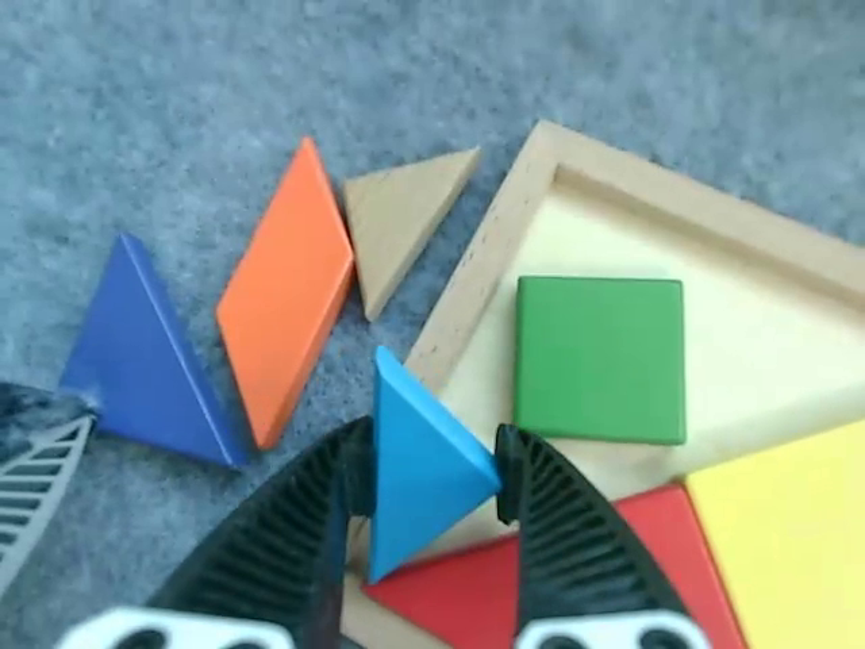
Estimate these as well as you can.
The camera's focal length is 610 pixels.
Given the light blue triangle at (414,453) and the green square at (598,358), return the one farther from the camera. the green square
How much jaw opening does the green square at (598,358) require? 3.5 centimetres
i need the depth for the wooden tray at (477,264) 13.8 centimetres
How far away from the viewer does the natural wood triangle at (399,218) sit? 14.3 centimetres
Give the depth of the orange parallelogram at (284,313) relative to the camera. 14.1 centimetres
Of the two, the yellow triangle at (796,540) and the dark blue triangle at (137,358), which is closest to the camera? the yellow triangle
